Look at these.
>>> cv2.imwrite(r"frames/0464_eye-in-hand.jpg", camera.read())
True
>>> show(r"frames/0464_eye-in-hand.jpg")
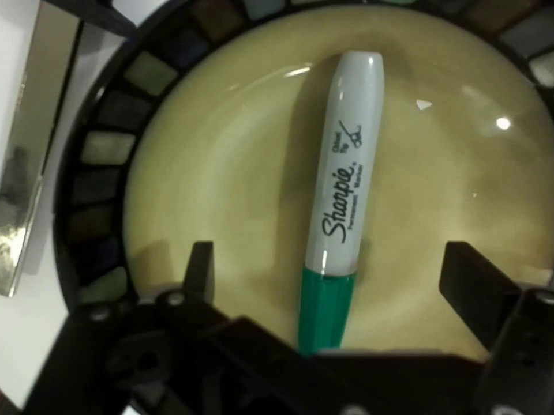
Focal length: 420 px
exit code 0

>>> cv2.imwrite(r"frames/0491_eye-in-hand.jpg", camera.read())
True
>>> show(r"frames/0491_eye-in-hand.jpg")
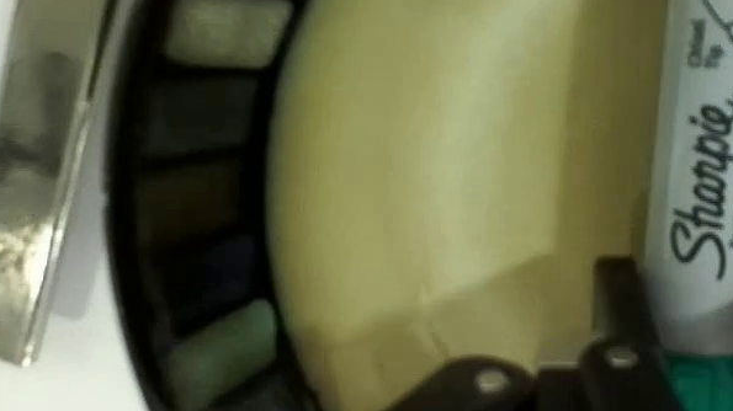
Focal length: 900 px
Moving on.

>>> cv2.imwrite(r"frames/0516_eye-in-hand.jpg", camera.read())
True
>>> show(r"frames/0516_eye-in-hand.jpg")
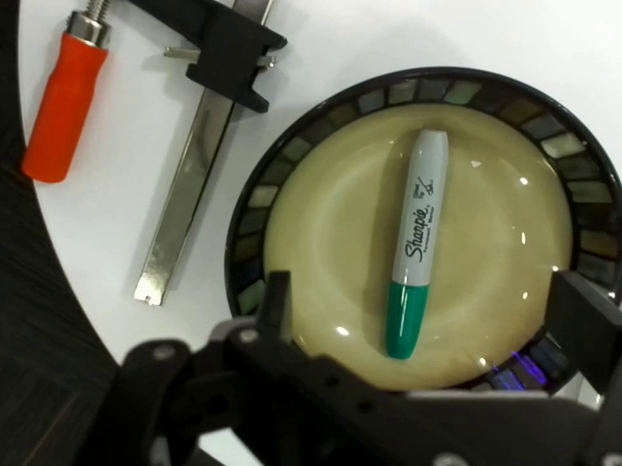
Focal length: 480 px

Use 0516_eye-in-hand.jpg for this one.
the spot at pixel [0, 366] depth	115.6 cm
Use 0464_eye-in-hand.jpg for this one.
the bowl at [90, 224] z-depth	13.8 cm
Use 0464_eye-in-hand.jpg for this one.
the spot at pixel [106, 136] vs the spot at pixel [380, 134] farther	The spot at pixel [380, 134]
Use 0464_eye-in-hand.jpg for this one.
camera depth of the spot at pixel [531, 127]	15.9 cm
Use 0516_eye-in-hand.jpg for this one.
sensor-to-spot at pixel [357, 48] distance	25.1 cm
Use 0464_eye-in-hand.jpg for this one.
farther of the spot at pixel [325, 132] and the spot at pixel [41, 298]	The spot at pixel [41, 298]
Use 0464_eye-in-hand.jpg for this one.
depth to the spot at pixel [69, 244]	13.2 cm
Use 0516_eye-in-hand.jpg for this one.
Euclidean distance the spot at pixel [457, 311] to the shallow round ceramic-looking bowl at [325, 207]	10.3 cm
